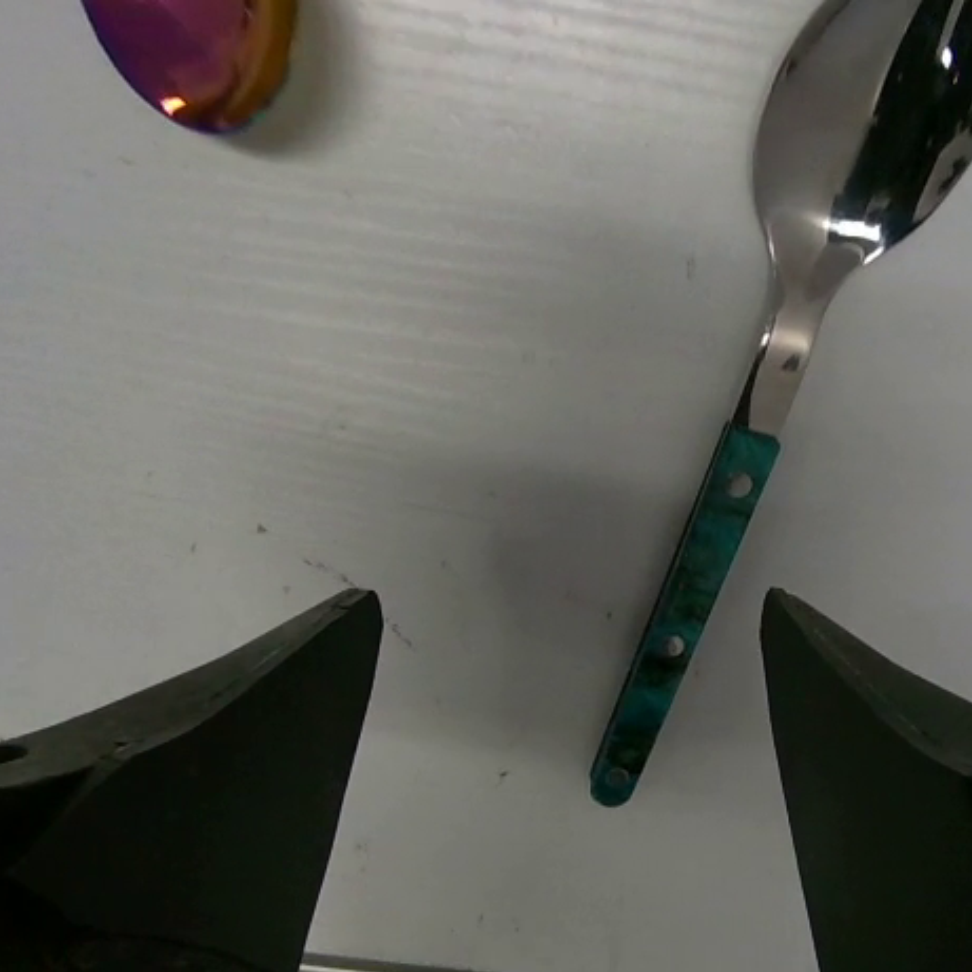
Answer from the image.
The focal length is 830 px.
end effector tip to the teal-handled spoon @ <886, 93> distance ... 10.8 cm
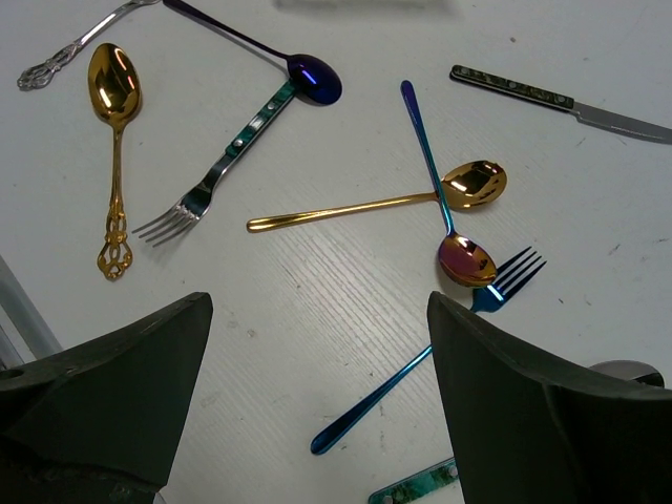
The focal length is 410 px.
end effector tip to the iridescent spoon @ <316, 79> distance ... 27.6 cm
